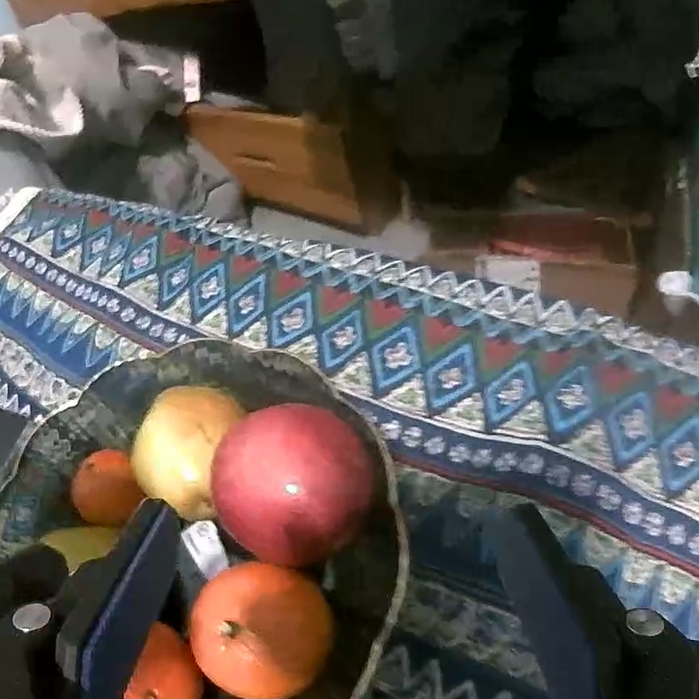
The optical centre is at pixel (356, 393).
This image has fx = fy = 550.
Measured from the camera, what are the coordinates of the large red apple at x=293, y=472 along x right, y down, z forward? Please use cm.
(-1.7, 3.9, 21.2)
